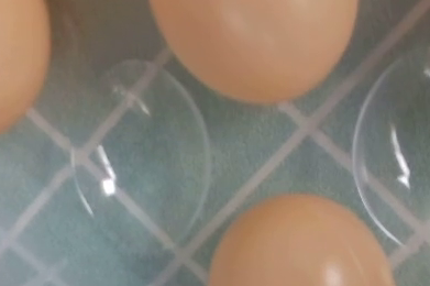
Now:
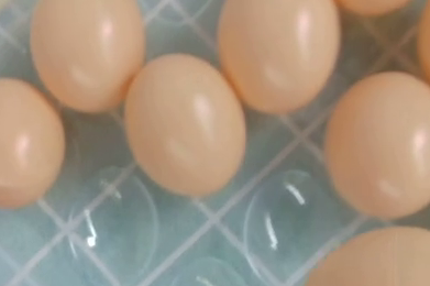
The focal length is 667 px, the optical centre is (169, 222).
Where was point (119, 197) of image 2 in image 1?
[145, 111]
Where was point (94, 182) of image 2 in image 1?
[105, 85]
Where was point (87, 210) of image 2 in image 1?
[98, 135]
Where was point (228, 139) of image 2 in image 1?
out of view
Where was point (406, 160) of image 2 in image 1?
out of view
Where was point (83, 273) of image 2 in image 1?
[102, 225]
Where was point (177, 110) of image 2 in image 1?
out of view
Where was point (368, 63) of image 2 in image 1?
out of view
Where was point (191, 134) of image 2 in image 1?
out of view
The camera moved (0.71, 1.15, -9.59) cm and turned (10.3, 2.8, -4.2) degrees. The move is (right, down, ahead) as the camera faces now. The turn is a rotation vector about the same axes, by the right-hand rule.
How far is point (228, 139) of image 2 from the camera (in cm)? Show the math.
In image 1: out of view, so can't triangulate
Estimated depth ≈ 23.3 cm
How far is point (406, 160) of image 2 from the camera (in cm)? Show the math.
In image 1: out of view, so can't triangulate
Estimated depth ≈ 22.7 cm
